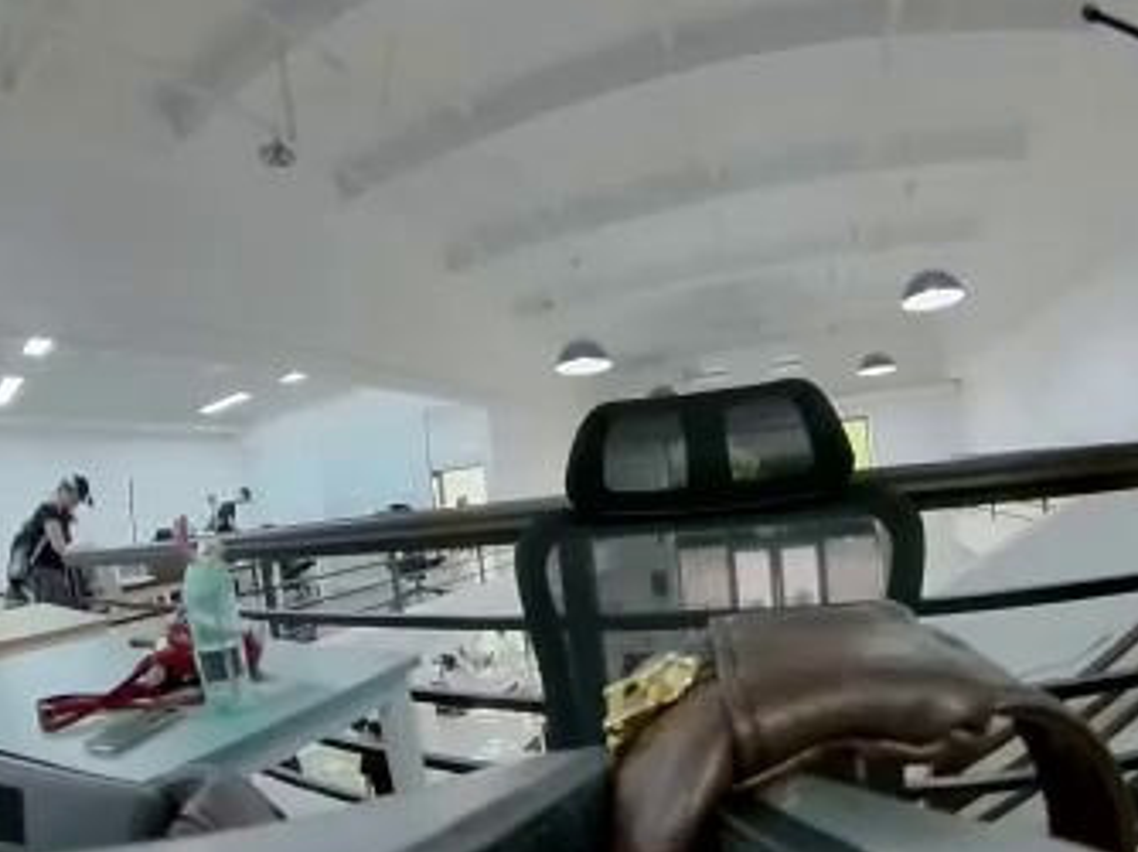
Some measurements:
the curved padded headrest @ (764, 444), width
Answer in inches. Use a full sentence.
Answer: The width of the curved padded headrest @ (764, 444) is 6.4 inches.
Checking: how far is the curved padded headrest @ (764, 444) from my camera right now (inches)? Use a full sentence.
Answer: From the lens, the curved padded headrest @ (764, 444) is about 25.2 inches away.
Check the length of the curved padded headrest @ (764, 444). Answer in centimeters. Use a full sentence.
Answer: Judging from the image, the curved padded headrest @ (764, 444) is about 34.5 centimeters long.
